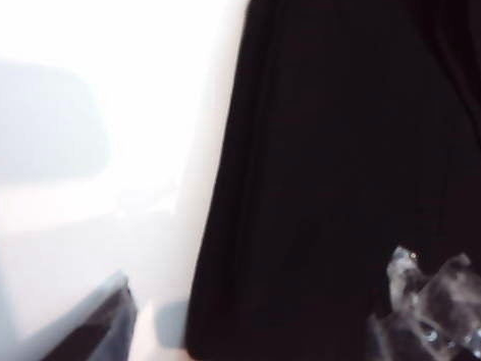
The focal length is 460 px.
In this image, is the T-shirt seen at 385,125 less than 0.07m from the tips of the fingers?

no

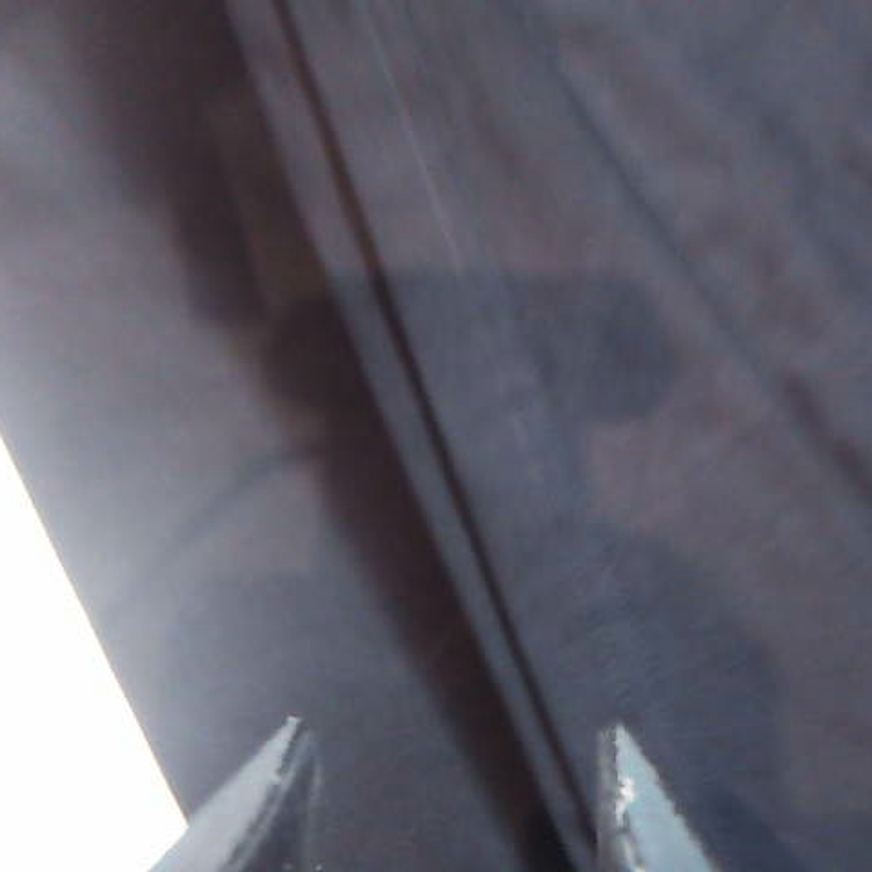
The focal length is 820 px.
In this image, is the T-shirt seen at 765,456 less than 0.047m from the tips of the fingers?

no

